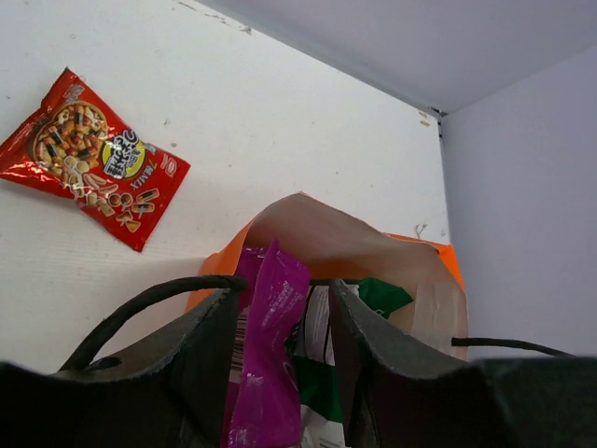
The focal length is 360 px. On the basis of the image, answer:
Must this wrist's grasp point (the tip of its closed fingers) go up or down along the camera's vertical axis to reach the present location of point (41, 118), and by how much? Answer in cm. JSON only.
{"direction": "up", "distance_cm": 11.8}

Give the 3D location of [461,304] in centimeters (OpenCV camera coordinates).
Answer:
(10.1, 5.0, 23.2)

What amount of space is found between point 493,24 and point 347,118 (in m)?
0.261

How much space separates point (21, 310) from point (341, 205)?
402 millimetres

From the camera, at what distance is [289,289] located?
253 mm

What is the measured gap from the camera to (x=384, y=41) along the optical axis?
58.6cm

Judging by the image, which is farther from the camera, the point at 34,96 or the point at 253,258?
the point at 34,96

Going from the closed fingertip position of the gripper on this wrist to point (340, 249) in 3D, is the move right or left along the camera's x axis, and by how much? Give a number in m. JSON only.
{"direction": "right", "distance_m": 0.033}

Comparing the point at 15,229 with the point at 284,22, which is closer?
the point at 15,229

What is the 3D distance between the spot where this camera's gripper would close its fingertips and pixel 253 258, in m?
0.099

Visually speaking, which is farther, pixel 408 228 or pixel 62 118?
pixel 408 228

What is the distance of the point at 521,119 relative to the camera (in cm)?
68.6

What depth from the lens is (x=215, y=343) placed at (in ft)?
0.334

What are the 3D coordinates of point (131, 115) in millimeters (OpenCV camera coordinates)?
(-188, -122, 394)

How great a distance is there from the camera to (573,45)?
0.603 meters

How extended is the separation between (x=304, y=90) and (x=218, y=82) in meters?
0.143

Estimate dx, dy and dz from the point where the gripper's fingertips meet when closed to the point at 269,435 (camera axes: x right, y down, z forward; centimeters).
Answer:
(-1.3, 10.1, 6.9)

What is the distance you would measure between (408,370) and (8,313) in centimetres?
36.1

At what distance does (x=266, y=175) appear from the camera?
485mm

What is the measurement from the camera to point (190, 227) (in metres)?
0.410

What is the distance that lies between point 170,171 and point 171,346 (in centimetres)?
34.0

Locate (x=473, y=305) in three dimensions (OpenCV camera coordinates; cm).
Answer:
(33.4, 15.6, 71.5)

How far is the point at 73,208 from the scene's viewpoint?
0.345 meters

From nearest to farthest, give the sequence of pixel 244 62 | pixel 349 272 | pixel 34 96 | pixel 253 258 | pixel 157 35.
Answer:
pixel 253 258 < pixel 349 272 < pixel 34 96 < pixel 157 35 < pixel 244 62

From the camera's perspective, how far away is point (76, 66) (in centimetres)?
37.1

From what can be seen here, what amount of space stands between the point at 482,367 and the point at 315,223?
185mm

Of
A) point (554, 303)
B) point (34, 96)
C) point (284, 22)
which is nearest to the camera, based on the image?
point (34, 96)
